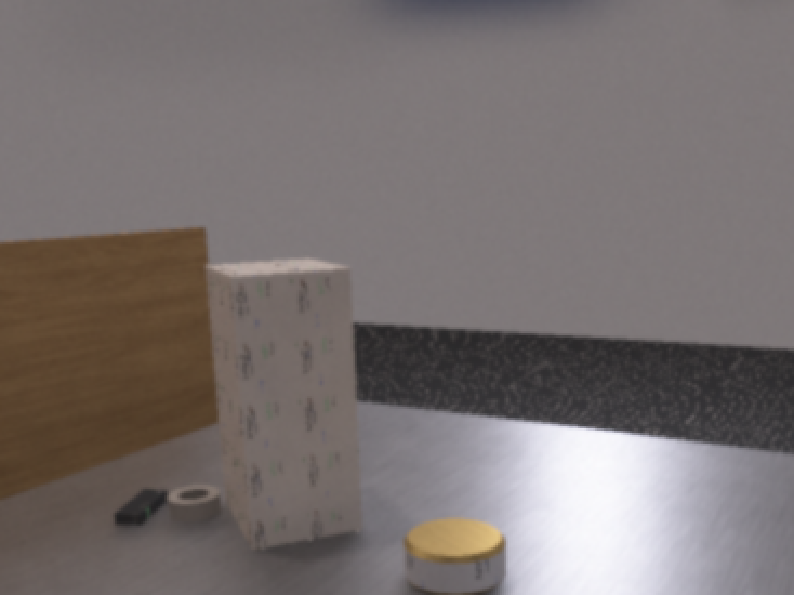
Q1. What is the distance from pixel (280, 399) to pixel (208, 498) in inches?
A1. 6.6 inches

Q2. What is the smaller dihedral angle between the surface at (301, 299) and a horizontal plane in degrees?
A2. 90 deg

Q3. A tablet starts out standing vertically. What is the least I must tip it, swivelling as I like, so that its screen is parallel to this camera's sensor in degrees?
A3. 7 deg

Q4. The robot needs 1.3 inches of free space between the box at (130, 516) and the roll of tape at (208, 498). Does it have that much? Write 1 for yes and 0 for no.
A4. 0

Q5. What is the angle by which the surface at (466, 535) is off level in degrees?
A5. 0 deg

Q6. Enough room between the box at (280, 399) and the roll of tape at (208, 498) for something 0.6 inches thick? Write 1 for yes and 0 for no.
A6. 0

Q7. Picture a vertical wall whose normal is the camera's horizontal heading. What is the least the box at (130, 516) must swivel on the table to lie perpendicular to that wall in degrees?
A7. 7 deg

